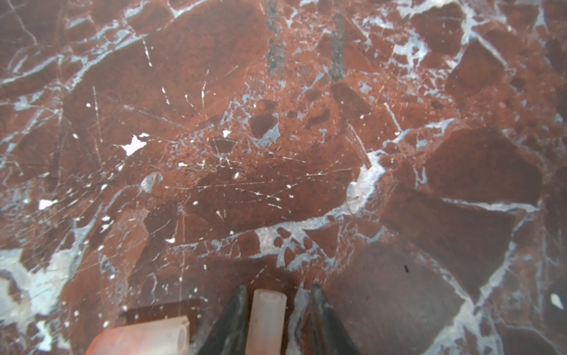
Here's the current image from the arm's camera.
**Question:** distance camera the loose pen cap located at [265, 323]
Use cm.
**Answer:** 8.8 cm

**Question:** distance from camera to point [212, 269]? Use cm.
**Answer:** 10.1 cm

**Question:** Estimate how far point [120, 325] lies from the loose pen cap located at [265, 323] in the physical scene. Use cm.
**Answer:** 6.9 cm

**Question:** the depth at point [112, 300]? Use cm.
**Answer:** 9.5 cm

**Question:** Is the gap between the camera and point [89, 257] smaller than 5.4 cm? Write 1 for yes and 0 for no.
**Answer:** 0

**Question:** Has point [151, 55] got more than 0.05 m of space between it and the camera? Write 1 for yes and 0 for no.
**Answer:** 1

